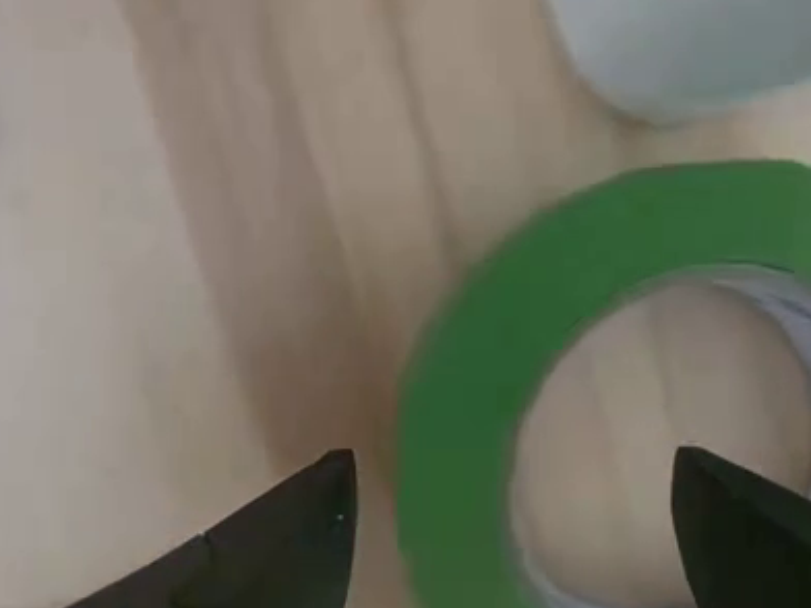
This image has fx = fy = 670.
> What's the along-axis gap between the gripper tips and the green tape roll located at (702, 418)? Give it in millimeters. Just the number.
42
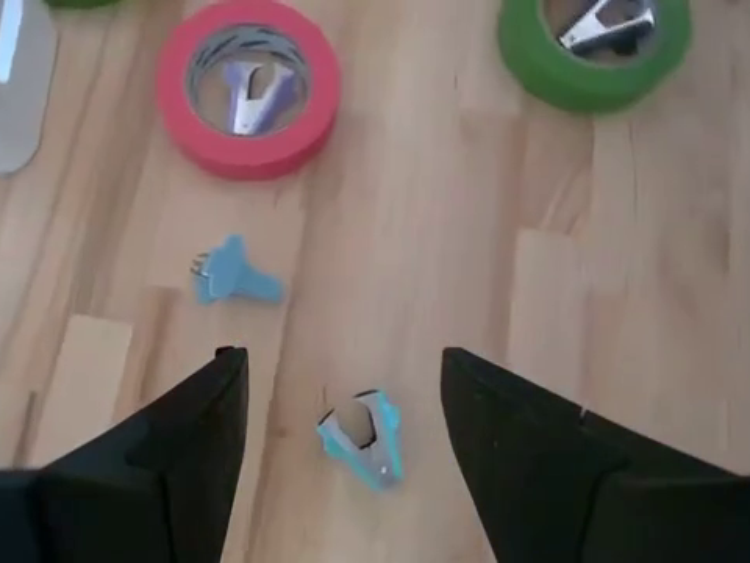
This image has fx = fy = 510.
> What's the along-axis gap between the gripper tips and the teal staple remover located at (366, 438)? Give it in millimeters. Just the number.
160
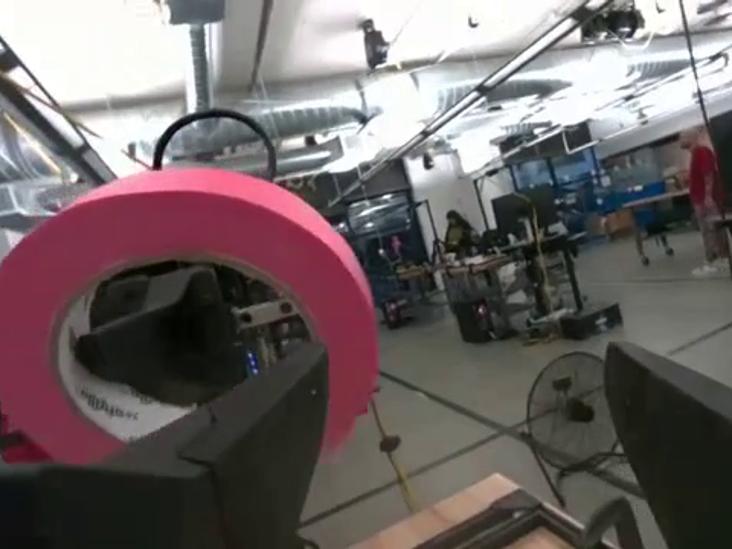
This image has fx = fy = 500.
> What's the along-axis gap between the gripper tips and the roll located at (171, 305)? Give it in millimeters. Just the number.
101
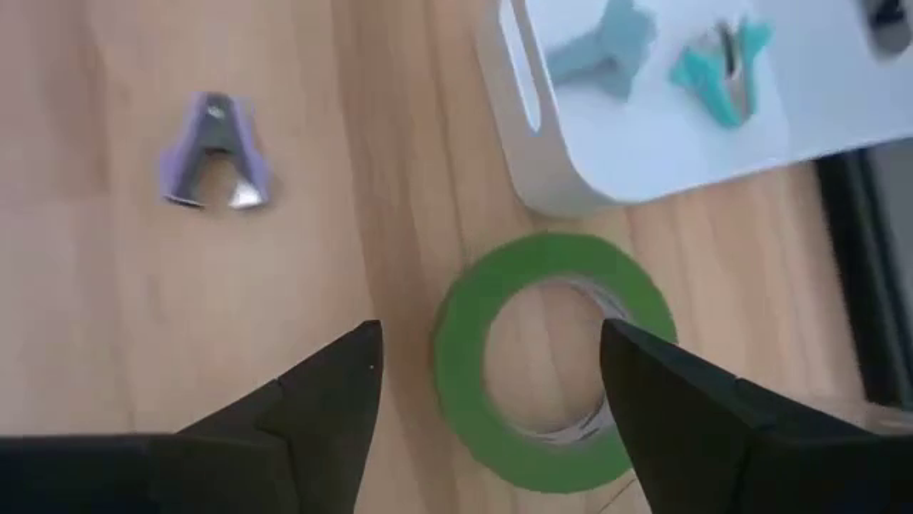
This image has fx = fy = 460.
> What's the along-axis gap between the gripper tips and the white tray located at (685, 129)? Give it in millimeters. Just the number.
178
